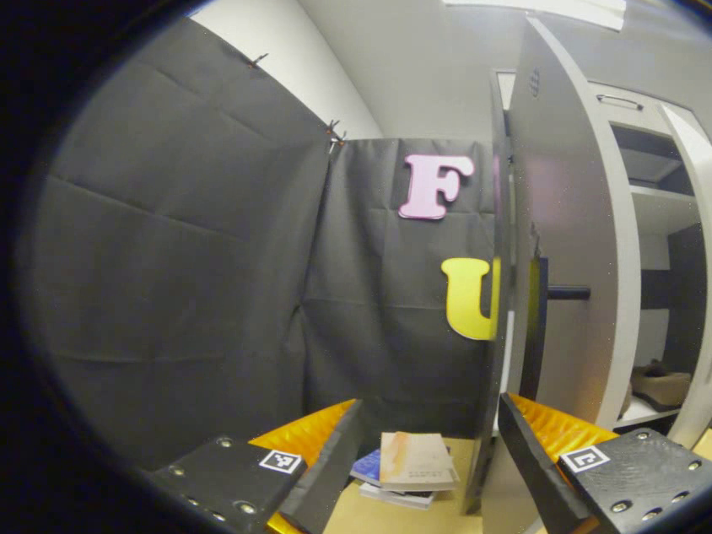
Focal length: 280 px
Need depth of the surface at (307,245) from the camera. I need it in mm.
Somewhere near 1106 millimetres.
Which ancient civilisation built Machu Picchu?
The Inca
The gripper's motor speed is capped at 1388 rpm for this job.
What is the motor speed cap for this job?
1388 rpm
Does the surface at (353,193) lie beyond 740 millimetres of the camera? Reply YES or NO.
YES.
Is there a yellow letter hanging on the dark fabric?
Yes
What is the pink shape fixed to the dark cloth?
A letter F
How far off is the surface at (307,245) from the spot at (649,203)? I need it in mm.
Approximately 1115 millimetres.
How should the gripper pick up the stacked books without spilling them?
Grip the stack firmly and keep it level
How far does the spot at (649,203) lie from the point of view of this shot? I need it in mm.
Around 253 millimetres.
